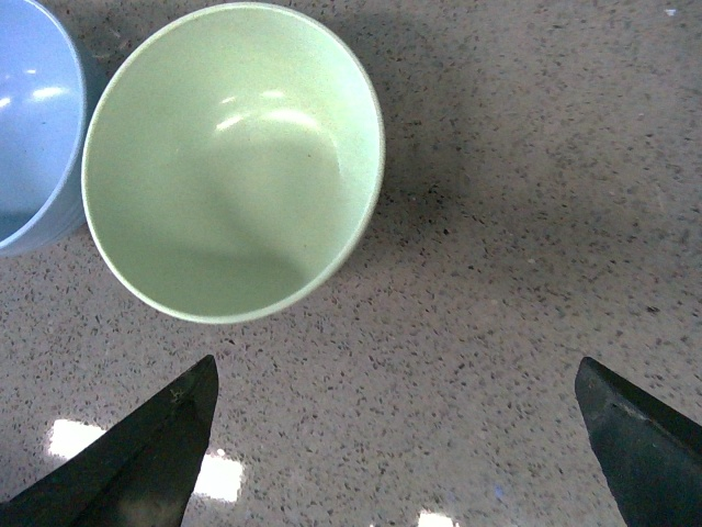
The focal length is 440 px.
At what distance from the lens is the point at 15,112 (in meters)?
0.27

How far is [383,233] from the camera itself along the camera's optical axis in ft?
0.73

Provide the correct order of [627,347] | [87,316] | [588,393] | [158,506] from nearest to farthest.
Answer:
[158,506]
[588,393]
[627,347]
[87,316]

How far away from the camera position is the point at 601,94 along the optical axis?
0.674 feet

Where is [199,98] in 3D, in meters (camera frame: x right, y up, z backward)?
(-0.076, 0.086, -0.218)

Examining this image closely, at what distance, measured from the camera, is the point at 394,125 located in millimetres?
225

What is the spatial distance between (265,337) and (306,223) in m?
0.06

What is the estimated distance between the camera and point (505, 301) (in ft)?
0.68

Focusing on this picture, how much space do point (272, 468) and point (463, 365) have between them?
4.36 inches

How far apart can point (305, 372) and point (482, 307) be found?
3.69 inches

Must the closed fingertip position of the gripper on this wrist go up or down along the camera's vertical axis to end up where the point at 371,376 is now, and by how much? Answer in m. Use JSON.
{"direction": "down", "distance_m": 0.031}

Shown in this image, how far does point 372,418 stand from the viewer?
8.47 inches

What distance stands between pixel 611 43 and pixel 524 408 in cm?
17.8

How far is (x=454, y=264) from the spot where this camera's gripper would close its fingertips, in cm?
12.3

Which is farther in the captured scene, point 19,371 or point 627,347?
point 19,371

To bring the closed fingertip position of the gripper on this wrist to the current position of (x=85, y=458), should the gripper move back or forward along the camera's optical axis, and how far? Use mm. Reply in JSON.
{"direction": "back", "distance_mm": 34}

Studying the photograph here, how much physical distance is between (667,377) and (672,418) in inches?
5.54

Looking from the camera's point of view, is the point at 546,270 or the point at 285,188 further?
the point at 285,188

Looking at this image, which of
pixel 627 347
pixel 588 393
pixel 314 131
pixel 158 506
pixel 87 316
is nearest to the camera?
pixel 158 506

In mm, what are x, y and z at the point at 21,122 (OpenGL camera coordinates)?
(-205, 91, -268)

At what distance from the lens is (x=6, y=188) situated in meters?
0.27

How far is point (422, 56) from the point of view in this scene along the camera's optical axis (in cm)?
22.5

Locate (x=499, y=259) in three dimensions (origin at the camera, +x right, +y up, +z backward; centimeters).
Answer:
(7.1, 0.4, -20.9)

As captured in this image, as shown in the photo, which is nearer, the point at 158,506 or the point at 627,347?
the point at 158,506

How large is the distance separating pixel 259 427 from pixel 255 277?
79mm

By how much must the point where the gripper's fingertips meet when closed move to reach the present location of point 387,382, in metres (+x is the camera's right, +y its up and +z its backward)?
(0.010, -0.033, -0.115)

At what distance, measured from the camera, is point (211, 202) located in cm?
23.7
